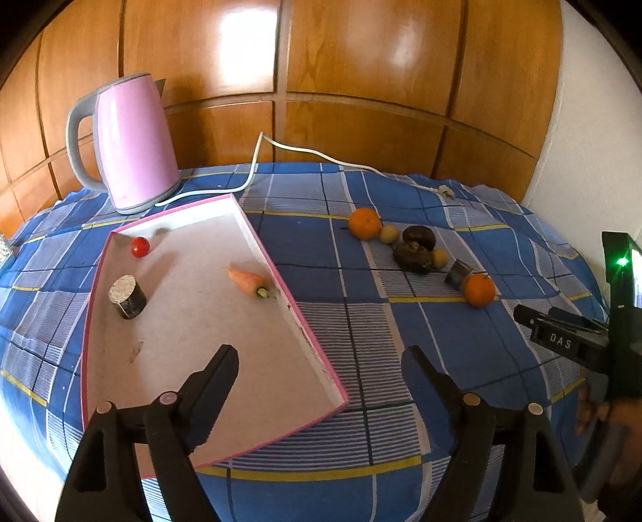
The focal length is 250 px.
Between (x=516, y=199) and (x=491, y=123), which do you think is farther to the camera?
(x=516, y=199)

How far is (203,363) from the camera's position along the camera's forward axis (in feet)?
0.558

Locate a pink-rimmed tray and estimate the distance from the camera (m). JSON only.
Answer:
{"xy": [301, 323], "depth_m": 0.177}

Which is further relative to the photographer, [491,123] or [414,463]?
[491,123]

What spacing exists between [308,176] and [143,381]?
42.1cm

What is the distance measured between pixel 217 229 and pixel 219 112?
32.1 cm

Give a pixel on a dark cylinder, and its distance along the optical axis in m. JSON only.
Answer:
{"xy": [127, 297], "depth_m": 0.175}

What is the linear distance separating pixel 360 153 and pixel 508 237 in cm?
36.0

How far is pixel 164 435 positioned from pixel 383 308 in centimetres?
21.5

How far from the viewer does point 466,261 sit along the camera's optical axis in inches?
12.18

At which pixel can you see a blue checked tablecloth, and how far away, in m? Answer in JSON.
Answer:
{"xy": [361, 341], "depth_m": 0.204}

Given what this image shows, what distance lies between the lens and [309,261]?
276 millimetres

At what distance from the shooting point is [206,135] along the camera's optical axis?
1.428 feet

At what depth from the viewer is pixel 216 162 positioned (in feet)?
1.581

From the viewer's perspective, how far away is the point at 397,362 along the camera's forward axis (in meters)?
0.189

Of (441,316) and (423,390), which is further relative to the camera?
(441,316)

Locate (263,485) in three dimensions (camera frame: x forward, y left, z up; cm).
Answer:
(11.5, 3.5, -13.2)

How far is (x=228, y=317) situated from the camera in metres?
0.204

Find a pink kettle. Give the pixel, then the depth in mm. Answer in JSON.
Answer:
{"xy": [133, 141], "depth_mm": 259}

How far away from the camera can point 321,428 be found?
0.146 m

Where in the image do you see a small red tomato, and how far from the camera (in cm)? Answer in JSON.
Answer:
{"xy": [141, 246], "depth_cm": 24.0}

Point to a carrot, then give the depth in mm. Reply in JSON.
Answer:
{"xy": [247, 280], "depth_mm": 214}

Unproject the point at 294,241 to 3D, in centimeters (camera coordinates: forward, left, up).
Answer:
(29.8, 2.9, 4.7)
